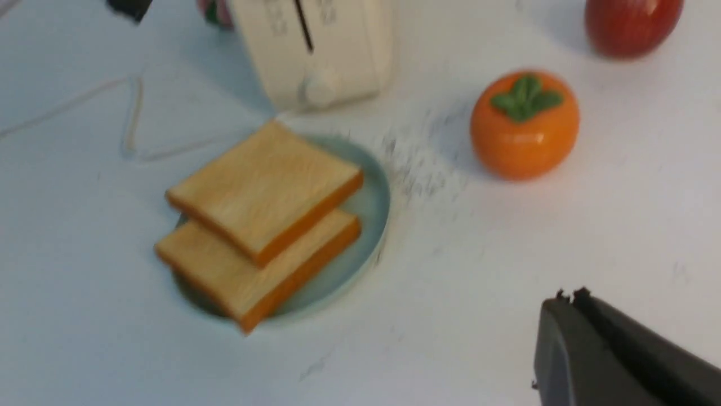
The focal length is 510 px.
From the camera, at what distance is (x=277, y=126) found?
483mm

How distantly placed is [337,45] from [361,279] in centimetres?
22.5

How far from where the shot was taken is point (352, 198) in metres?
0.452

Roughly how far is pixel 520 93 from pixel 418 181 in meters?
0.113

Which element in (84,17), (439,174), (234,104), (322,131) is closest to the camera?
(439,174)

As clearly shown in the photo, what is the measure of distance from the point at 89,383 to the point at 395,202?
280 mm

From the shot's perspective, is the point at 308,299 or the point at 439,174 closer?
the point at 308,299

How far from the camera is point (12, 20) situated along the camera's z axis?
0.918 meters

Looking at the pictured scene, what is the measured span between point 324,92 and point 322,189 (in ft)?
0.430

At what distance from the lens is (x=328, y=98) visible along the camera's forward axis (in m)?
0.510

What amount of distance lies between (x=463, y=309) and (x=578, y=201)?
0.431 feet

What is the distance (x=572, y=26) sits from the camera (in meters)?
0.549

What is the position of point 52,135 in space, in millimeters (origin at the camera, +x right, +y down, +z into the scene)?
(-385, -92, 635)

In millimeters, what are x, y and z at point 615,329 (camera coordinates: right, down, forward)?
(48, 23, 98)

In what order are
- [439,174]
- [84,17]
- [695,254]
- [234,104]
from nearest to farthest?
[695,254] < [439,174] < [234,104] < [84,17]

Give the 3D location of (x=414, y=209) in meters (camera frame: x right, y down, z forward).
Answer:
(0.045, 0.001, 0.436)

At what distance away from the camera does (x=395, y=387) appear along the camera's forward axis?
1.109 ft

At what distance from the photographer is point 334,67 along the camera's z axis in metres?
0.498

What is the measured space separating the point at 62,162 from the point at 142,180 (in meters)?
0.126

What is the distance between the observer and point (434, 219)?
42.4 centimetres

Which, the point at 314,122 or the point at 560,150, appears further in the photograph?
the point at 314,122

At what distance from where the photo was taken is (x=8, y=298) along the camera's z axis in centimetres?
46.7

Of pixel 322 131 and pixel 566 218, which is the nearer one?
pixel 566 218
